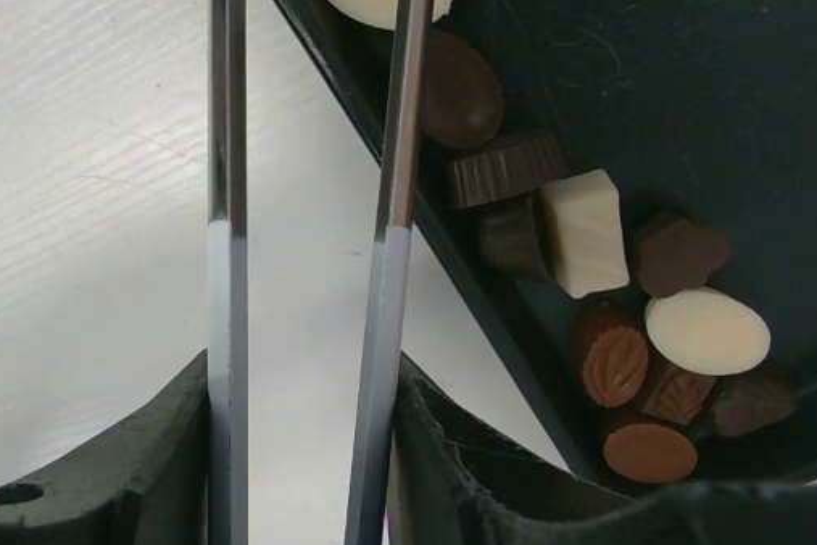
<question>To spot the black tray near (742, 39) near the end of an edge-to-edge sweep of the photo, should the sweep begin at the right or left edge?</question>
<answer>left</answer>
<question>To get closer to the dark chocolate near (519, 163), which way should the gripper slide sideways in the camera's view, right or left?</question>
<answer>right</answer>
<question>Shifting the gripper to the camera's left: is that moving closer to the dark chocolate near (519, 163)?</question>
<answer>no</answer>
